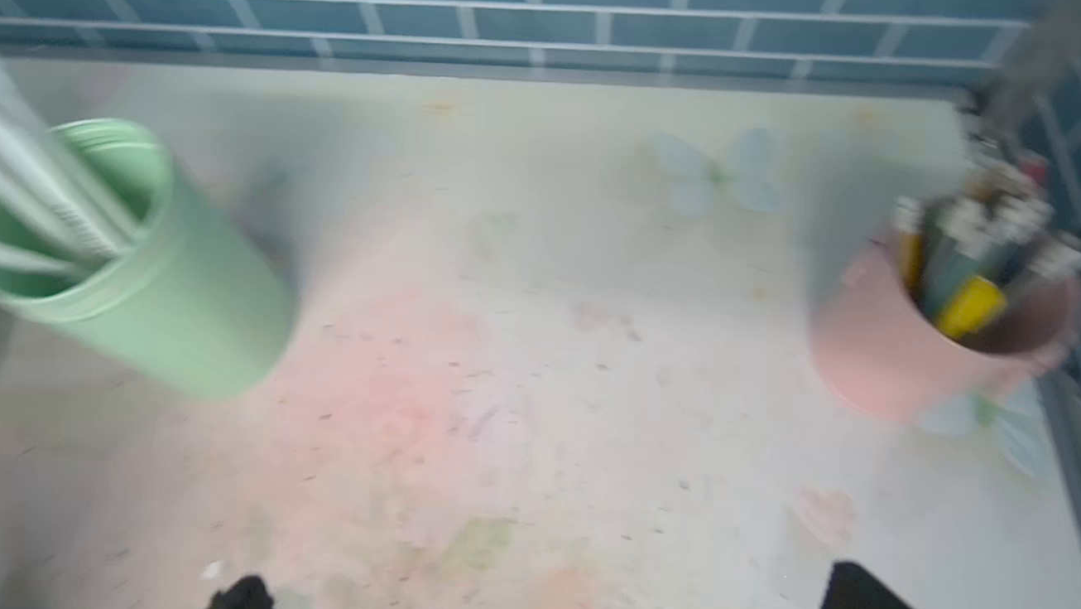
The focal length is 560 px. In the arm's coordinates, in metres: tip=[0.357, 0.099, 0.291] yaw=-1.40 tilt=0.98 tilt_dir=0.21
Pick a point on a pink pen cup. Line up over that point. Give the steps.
Pink pen cup: pixel (939, 352)
Spot straight below the gripper: (559, 607)
Gap right in the image ~ 0.205 m
Gap up in the image ~ 0.113 m
Image right, in the arm's axes = (cos(yaw), sin(yaw)) = (cos(-1.40), sin(-1.40)) = (0.170, -0.985)
Image up, in the arm's axes = (-sin(yaw), cos(yaw)) = (0.985, 0.170)
Move = gap right * image right + gap up * image up = 0.205 * (0.170, -0.985) + 0.113 * (0.985, 0.170) = (0.146, -0.183) m
Target = tip + move = (0.357, 0.099) + (0.146, -0.183) = (0.503, -0.084) m
Distance to move = sqrt(0.146**2 + (-0.183)**2) = 0.234 m
Already lined up (within 0.02 m)? 0.234 >= 0.02, so no
